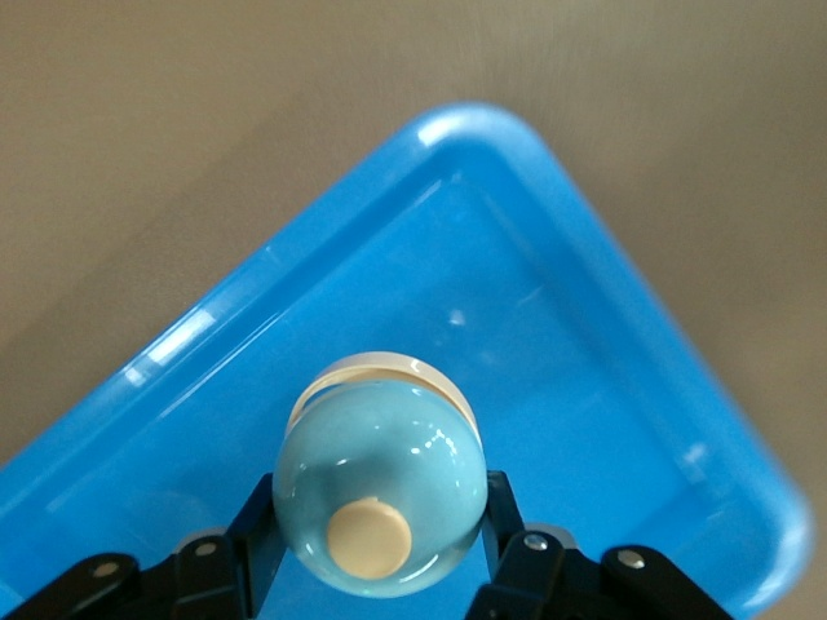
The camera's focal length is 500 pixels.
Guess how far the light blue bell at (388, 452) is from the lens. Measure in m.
0.116 meters.

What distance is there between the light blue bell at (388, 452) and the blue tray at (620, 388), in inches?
6.0 inches.

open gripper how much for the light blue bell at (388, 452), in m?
0.054 meters.

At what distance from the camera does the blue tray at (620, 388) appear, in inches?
9.1 inches.

